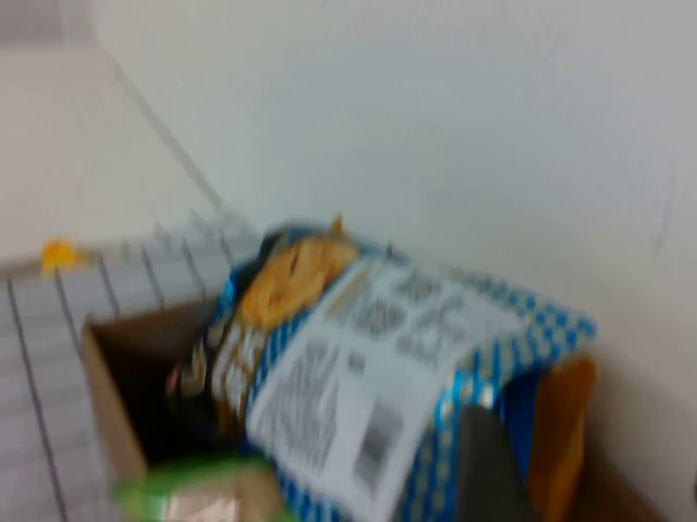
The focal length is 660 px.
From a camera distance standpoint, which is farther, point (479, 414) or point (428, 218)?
point (428, 218)

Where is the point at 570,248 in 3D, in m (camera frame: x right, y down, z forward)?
(0.107, -0.013, 0.319)

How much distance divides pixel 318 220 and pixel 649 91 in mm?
326

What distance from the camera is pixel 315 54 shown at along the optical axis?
45.3 cm

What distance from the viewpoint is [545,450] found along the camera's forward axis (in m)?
0.330

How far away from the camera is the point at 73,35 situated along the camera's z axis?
3.452 feet

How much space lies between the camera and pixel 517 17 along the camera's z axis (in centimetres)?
29.2

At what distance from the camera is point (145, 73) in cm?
82.6

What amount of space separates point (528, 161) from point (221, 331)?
0.185m

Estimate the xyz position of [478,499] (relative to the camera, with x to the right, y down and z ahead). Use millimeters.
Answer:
(17, 29, 85)

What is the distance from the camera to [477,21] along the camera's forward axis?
0.314 m

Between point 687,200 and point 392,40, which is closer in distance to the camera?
point 687,200

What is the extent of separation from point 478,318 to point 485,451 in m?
0.186

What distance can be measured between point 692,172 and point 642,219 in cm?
3.2

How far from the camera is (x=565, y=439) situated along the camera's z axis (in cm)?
32.4

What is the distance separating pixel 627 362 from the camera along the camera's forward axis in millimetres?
316

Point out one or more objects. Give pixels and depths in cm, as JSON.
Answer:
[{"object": "blue snack bag", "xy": [359, 371], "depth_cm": 28.3}, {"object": "orange bag", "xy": [561, 425], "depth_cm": 32.4}]

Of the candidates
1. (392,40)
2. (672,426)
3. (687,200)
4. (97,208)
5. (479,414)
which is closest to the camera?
(479,414)
